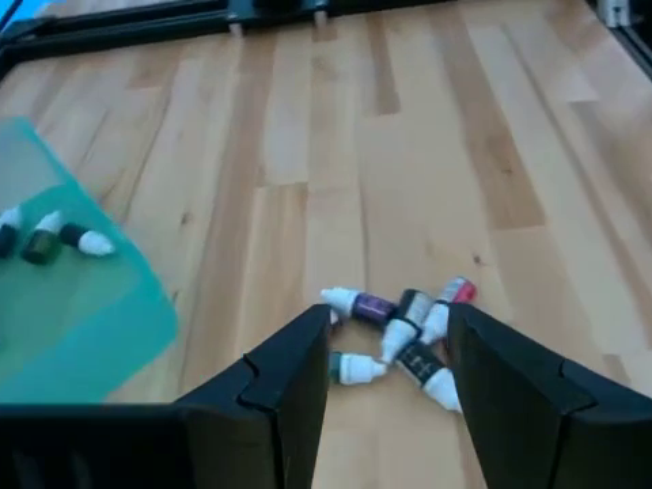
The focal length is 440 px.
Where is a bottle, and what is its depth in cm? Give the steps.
Location: (459, 292)
Edge pixels: (422, 341), (468, 280)
Apparent size = √((468 − 422)² + (341 − 280)²) = 76 px
True size ≈ 4.9 cm
Distance from the camera = focal length × true size ÷ apparent size = 440 × 4.9 ÷ 76 = 28.4 cm
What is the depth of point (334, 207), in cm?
35.0
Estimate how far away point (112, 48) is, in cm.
56.7
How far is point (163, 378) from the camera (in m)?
0.276
